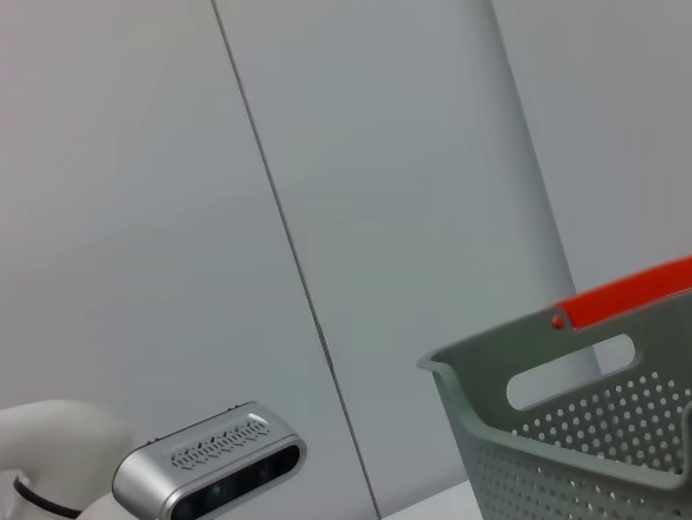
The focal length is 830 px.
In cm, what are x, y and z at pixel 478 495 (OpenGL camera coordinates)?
(8.4, -14.9, -52.4)

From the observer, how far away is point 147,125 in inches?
31.90

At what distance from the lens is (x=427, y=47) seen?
90.2cm

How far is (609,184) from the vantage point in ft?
2.69

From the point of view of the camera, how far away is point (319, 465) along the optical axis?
86.1cm

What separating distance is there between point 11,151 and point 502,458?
0.54 m

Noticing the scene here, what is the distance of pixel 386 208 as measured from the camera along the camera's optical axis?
888mm

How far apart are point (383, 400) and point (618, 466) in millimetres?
535

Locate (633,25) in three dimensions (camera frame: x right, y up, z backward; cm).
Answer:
(24.7, 20.1, -72.9)

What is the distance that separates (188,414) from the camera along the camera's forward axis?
818 millimetres

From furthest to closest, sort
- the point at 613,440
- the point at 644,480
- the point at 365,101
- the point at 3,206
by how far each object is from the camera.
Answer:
the point at 365,101 → the point at 3,206 → the point at 613,440 → the point at 644,480

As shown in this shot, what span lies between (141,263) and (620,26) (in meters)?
0.49

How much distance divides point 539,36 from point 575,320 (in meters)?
0.36

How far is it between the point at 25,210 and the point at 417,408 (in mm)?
440

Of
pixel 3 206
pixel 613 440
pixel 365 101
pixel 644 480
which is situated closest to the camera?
pixel 644 480

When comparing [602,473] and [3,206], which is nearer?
[602,473]

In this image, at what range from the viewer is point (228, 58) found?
0.83 m

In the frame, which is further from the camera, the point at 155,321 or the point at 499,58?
the point at 499,58

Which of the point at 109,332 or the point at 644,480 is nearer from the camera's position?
the point at 644,480

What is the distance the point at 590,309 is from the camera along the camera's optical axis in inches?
24.45

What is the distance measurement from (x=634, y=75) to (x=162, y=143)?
43.9 cm

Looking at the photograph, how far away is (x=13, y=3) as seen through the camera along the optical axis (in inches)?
30.50

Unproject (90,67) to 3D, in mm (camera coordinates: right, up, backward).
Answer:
(-237, 179, -794)
